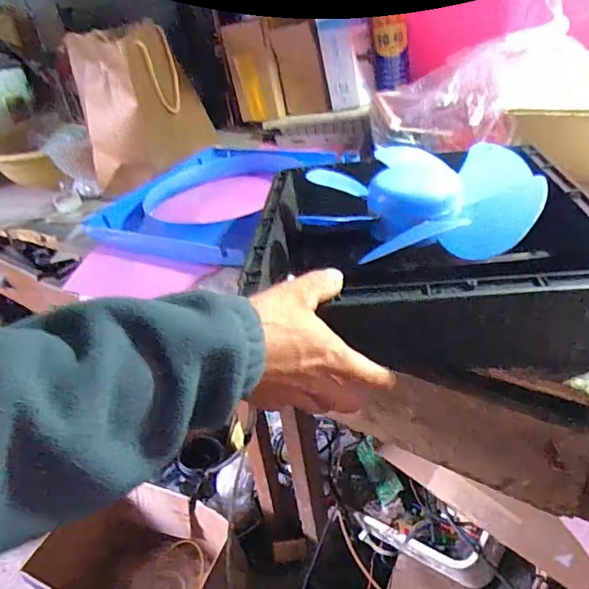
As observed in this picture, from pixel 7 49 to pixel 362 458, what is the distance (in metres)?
1.302

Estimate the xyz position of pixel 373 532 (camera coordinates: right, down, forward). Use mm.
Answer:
(147, 444, 890)

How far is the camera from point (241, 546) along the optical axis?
3.304 ft

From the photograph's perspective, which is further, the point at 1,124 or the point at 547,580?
the point at 1,124

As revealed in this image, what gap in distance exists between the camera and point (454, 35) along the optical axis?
0.950 m

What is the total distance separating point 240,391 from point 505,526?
2.042ft

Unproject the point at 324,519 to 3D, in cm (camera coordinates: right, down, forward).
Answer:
(5.8, 43.4, 92.0)

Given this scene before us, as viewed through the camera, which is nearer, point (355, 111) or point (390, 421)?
point (390, 421)

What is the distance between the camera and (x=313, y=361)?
329mm

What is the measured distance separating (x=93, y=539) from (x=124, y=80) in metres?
0.910

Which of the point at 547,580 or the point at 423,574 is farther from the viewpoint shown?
the point at 423,574

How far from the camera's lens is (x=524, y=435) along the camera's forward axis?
1.579 ft

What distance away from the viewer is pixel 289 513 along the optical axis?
40.09 inches

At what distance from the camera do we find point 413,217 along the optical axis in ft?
1.479

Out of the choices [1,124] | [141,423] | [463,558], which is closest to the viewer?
[141,423]

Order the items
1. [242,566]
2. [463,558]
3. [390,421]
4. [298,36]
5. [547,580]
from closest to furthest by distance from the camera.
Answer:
1. [390,421]
2. [547,580]
3. [463,558]
4. [298,36]
5. [242,566]

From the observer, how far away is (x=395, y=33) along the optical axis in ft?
2.894

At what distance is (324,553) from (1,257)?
0.965 metres

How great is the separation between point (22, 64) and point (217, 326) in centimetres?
131.0

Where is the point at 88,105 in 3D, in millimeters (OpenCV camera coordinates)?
(-370, -339, 854)

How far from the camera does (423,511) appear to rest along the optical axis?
0.845m

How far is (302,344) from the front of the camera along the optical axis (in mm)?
324

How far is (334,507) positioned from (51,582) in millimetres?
592
